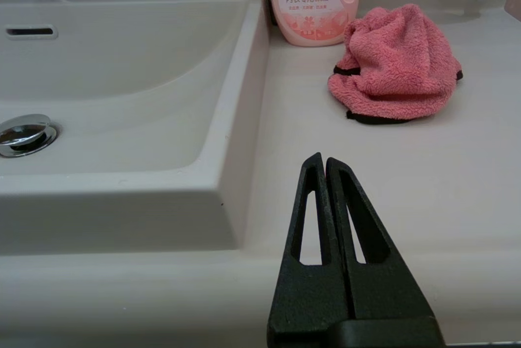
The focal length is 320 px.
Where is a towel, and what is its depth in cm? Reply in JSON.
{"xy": [396, 69], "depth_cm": 28.1}
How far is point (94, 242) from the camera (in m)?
0.201
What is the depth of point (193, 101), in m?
0.372
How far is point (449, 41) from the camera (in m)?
0.413
